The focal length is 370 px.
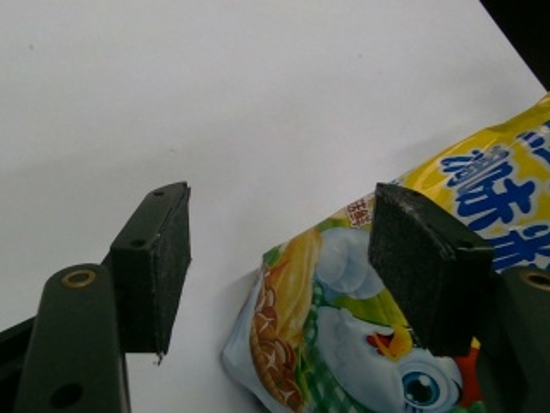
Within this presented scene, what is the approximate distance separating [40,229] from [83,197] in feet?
0.077

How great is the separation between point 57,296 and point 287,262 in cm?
10.3

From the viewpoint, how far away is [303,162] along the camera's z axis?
0.810ft

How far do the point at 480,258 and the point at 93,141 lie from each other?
172 mm

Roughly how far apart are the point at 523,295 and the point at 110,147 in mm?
177

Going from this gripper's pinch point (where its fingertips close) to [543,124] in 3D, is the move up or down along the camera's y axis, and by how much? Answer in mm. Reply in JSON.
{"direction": "up", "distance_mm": 29}

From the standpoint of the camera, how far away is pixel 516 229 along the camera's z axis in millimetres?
114

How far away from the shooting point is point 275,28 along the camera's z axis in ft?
0.939

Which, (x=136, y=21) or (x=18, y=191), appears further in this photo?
(x=136, y=21)

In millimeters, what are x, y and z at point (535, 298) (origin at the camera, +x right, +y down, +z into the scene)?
(43, 15, 66)

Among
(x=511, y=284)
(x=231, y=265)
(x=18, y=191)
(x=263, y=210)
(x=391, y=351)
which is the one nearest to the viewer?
(x=511, y=284)

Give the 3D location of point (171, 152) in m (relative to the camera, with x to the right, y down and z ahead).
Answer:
(-0.057, -0.030, 0.200)

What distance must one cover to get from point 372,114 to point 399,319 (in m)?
0.216

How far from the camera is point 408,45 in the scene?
1.237 feet

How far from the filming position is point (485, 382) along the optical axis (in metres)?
0.070

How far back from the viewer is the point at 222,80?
238mm

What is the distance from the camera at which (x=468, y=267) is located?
7.3 cm

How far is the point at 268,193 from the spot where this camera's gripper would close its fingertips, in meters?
0.111

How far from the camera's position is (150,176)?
188 mm

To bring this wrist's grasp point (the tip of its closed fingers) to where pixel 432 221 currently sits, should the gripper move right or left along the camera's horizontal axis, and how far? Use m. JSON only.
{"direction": "right", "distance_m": 0.033}

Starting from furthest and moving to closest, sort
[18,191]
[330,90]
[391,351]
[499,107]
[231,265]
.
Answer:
1. [499,107]
2. [330,90]
3. [231,265]
4. [18,191]
5. [391,351]

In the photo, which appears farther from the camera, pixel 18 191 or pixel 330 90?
pixel 330 90

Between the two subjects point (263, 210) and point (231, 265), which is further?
point (263, 210)

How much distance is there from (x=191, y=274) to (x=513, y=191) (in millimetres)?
133

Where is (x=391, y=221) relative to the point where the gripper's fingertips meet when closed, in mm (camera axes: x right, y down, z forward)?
(28, 2, -17)

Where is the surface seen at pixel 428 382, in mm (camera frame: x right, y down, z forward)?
(45, 52, 114)

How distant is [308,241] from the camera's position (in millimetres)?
152
